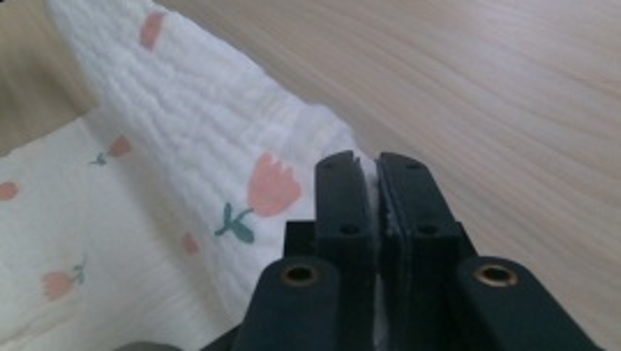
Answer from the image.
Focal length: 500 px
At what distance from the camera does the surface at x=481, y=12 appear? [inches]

Its depth is about 12.8 in.

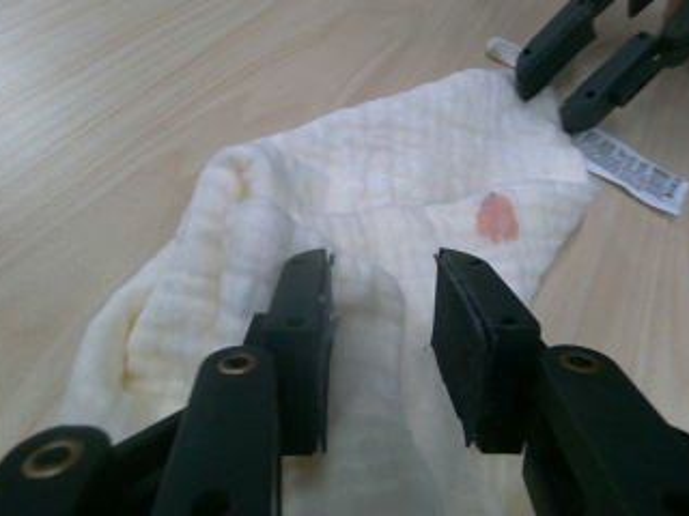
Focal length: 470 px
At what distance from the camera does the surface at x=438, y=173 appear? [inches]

Its depth is about 6.9 in.

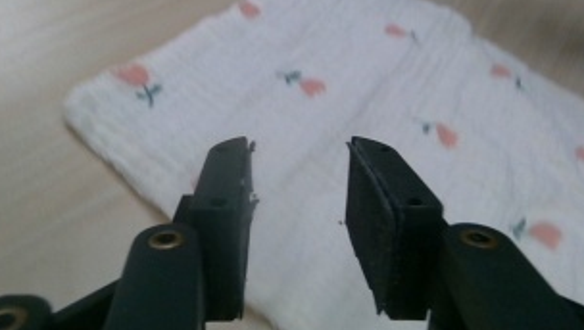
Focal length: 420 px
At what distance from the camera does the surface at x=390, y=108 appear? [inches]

Its depth is about 9.9 in.

